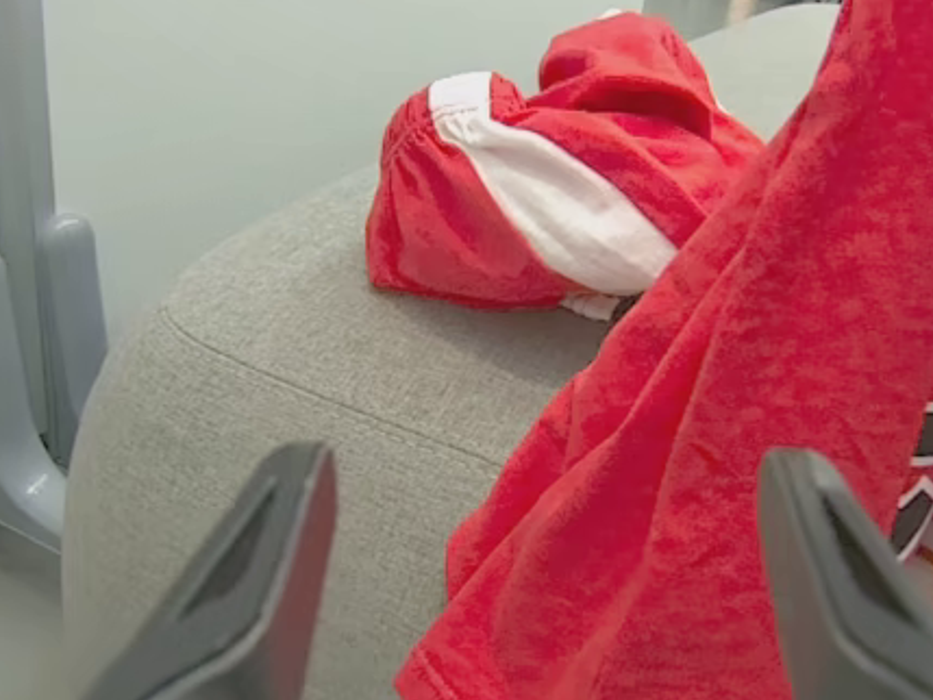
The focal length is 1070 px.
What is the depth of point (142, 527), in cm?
40.1
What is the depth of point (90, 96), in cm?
63.5
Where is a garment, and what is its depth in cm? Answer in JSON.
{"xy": [546, 188], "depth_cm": 34.5}
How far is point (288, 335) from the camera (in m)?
0.39
